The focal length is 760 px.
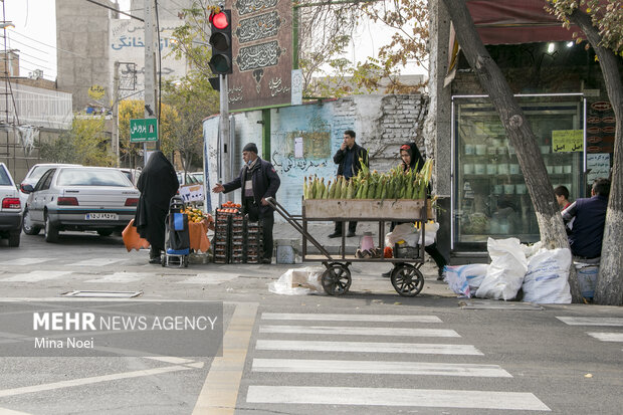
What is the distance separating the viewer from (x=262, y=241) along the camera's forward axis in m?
12.7

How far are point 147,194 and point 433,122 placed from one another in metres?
4.94

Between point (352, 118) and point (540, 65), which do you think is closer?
point (540, 65)

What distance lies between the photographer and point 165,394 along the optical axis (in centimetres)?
459

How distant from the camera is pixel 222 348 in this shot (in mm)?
5879

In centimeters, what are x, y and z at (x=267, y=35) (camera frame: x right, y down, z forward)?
(-115, -451, 1981)

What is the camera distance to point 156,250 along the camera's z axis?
12469 mm

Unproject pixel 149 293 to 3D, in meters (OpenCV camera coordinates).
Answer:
(-1.90, 1.01, 8.85)

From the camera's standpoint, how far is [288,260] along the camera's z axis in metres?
12.8

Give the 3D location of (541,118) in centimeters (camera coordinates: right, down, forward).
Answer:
(385, -150, 1268)

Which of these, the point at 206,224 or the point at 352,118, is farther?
the point at 352,118

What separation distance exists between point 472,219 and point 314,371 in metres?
8.11

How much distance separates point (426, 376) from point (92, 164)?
203 ft

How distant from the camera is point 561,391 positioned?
16.1 ft

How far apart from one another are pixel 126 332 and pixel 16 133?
4493 centimetres

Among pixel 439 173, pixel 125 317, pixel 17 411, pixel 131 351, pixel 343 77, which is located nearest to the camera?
pixel 17 411

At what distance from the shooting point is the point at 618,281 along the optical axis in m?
9.03

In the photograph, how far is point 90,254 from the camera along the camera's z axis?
14.3 meters

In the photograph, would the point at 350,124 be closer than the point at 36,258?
No

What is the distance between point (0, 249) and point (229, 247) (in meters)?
5.31

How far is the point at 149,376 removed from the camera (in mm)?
4984

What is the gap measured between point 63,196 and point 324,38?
286 inches

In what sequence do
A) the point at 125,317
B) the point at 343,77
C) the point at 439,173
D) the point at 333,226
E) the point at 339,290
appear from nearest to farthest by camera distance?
the point at 125,317 < the point at 339,290 < the point at 439,173 < the point at 333,226 < the point at 343,77
